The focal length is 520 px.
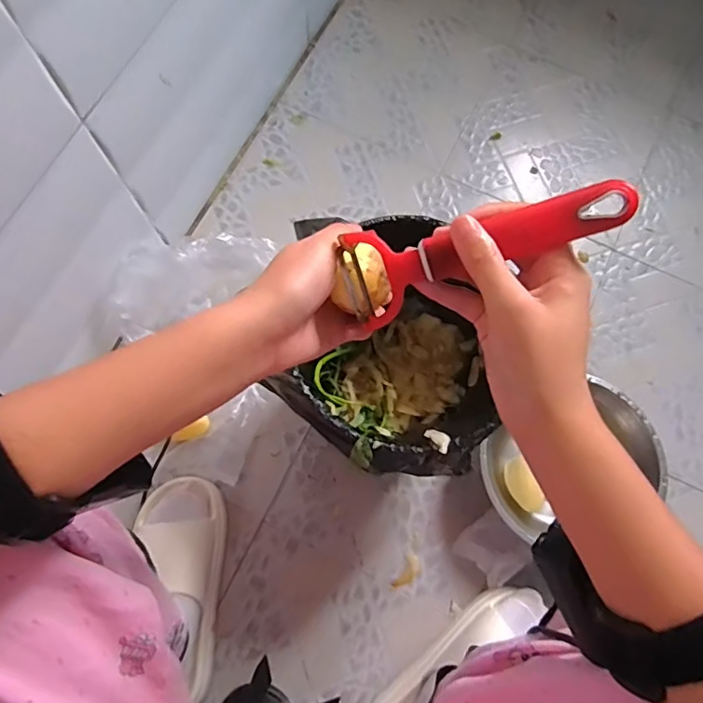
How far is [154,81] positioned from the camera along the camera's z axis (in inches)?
22.83

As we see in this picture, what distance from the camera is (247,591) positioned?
26.31 inches

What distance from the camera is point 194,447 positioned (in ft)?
2.29

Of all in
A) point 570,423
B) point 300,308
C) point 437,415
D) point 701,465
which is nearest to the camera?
point 570,423

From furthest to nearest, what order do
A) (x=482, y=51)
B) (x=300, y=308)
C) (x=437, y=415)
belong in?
(x=482, y=51) → (x=437, y=415) → (x=300, y=308)

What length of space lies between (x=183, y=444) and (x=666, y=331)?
0.72 m

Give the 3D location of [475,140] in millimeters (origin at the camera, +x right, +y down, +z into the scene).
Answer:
(207, -354, 873)

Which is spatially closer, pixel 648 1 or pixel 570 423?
pixel 570 423

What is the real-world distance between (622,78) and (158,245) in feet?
2.74

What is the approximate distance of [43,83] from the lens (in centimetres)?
44.5

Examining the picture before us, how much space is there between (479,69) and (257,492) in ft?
2.61

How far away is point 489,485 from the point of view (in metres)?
0.65

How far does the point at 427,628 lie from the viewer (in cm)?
65.9

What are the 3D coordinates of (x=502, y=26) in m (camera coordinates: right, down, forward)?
(0.270, -0.583, 0.932)

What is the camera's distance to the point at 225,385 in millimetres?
293

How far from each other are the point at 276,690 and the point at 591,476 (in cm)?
56.0

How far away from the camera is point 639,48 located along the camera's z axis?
93.1 cm

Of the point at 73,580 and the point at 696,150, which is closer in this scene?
the point at 73,580

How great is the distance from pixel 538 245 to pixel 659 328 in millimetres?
630

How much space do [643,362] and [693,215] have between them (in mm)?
277

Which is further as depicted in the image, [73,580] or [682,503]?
[682,503]

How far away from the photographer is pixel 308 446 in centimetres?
71.7

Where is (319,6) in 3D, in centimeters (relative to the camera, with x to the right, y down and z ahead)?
(-5.4, -58.1, 87.7)
